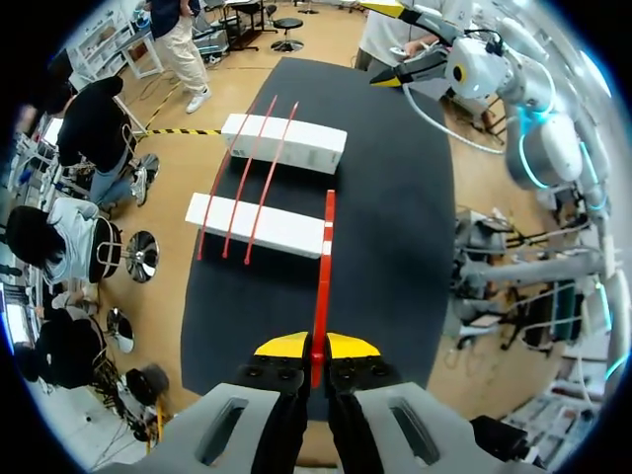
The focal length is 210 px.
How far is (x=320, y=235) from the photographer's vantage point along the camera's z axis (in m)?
0.371

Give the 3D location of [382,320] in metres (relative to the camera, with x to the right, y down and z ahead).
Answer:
(0.151, 0.187, 0.472)

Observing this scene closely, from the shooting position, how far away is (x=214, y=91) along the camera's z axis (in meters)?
1.367

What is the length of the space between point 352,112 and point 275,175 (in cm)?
32.9

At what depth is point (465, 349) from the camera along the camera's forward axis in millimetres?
1243

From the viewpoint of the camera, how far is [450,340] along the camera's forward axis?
4.083 ft

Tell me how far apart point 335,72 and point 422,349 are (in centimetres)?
96.0

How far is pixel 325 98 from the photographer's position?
556mm

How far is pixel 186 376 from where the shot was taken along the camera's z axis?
382mm

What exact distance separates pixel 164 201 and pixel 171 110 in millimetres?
1018

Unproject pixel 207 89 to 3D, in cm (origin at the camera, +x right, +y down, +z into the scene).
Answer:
(-100.8, -138.3, 128.1)

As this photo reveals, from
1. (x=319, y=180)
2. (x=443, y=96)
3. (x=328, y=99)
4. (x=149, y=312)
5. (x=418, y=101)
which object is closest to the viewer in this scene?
(x=319, y=180)

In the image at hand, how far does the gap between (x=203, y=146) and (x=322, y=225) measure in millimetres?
1444

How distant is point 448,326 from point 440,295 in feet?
2.701

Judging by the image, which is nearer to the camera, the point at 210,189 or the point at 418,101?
the point at 418,101

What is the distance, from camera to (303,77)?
0.565m

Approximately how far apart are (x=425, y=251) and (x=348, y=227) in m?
0.224

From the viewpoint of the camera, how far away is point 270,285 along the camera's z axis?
1.487 ft

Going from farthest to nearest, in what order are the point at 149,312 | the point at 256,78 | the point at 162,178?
the point at 256,78, the point at 162,178, the point at 149,312

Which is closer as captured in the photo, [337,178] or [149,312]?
[337,178]

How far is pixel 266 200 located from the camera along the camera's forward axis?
18.90 inches

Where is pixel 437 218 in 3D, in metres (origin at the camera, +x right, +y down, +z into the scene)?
(0.339, -0.073, 0.535)

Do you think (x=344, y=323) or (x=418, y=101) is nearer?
(x=344, y=323)
